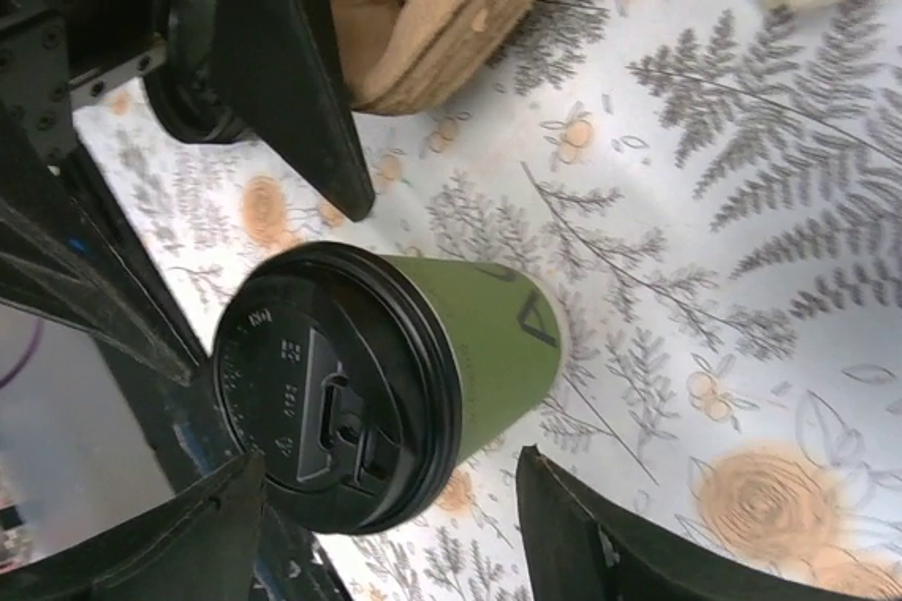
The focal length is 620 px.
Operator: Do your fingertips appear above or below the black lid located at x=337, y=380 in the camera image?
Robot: below
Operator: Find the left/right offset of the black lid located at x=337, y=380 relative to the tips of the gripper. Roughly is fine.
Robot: left 15 mm
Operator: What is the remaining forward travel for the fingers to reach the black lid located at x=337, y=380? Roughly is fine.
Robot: approx. 29 mm
